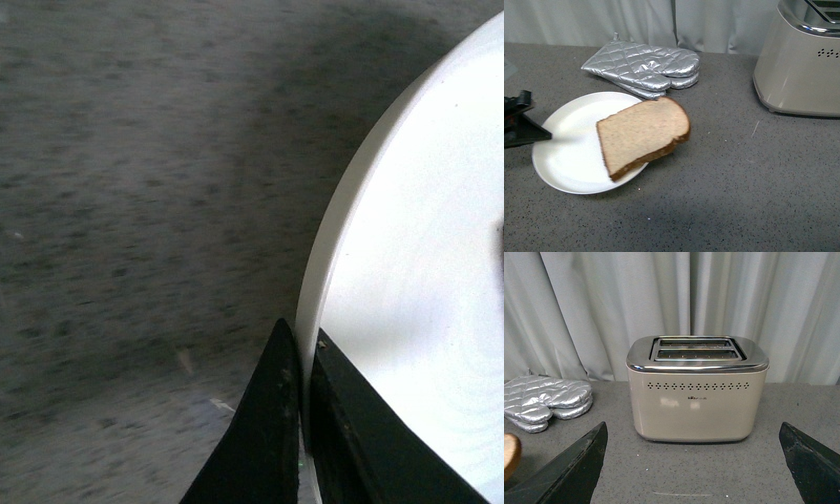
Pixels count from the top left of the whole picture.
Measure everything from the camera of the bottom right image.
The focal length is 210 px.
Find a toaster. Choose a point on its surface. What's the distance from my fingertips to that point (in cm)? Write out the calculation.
Where the fingertips would meet: at (688, 427), depth ~ 10.0 cm
Toaster: at (697, 393), depth ~ 35.7 cm
Forward = object depth - fingertip depth = 35.7 - 10.0 = 25.7 cm
Right of the fingertips ~ 3.5 cm
Down from the fingertips ~ 0.0 cm
Total distance = sqrt(forward**2 + right**2 + down**2) = sqrt(25.7**2 + 3.5**2 + 0.0**2) = 25.9 cm
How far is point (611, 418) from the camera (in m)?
0.503
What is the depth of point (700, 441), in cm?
41.8
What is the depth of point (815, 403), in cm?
54.9
